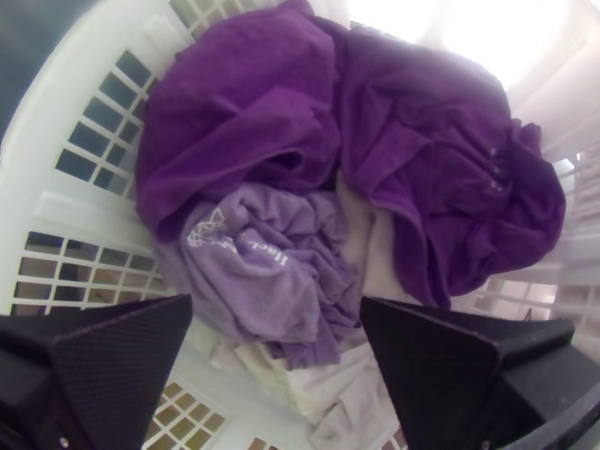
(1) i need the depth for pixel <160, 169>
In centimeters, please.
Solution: 16.8 centimeters
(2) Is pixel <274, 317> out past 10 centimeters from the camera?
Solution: yes
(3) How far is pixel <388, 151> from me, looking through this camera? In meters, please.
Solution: 0.205 meters
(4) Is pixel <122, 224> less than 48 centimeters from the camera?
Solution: yes
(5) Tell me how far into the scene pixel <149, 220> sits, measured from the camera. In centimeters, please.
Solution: 16.8 centimeters
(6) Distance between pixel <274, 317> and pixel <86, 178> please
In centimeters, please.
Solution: 16.3 centimeters
